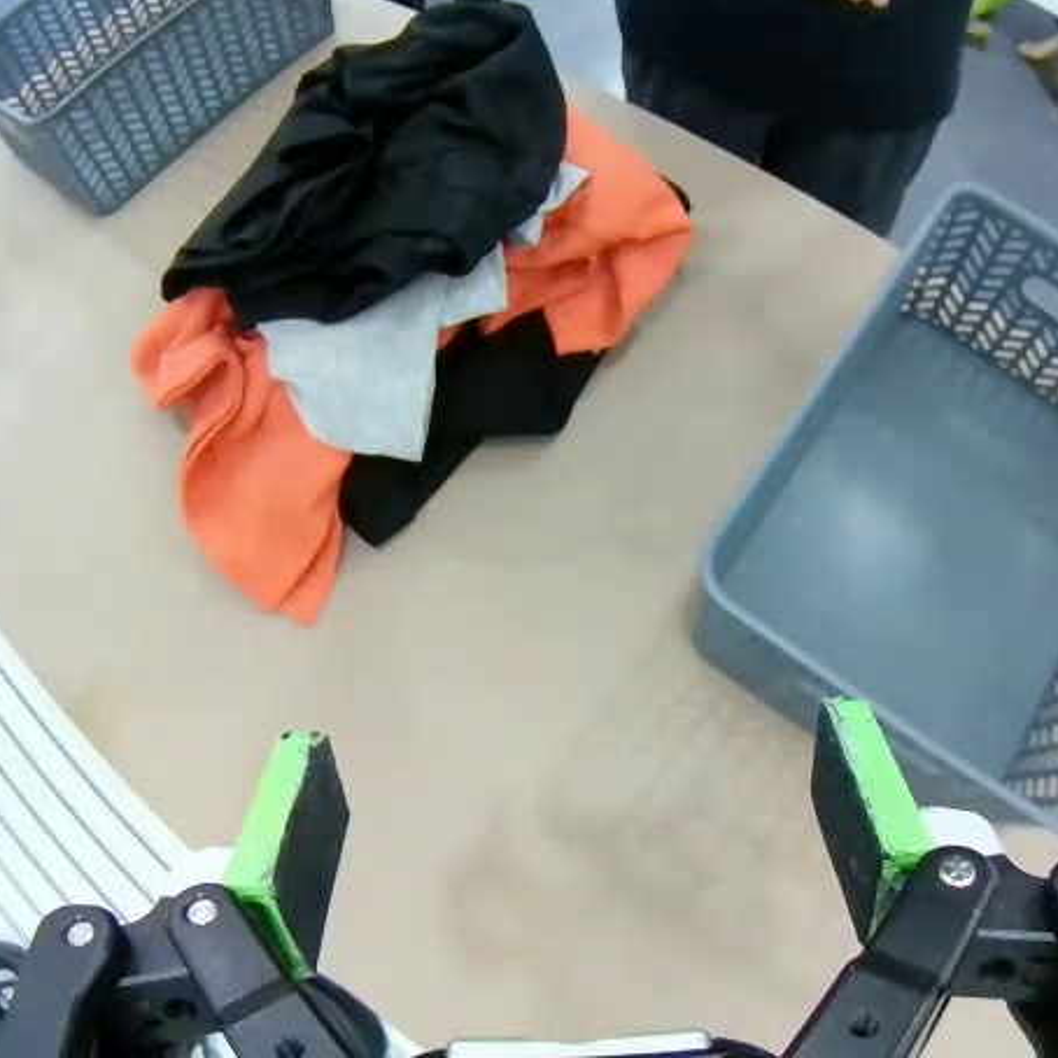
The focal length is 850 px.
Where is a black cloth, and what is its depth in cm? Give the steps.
Pixel: (504, 383)
Endpoints: (377, 543), (548, 331)
Size in the image = sqrt((548 - 377)**2 + (543 - 331)**2) = 272 px
Physical size ~ 15.9 cm
Distance from the camera = focal length * physical size / size in the image = 850 * 15.9 / 272 = 49.7 cm
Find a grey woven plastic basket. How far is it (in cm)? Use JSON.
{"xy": [136, 50], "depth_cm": 48.2}
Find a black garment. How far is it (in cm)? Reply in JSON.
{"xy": [415, 147], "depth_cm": 40.5}
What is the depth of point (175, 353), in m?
0.466
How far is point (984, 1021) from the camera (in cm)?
38.8
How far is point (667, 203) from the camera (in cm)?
48.8
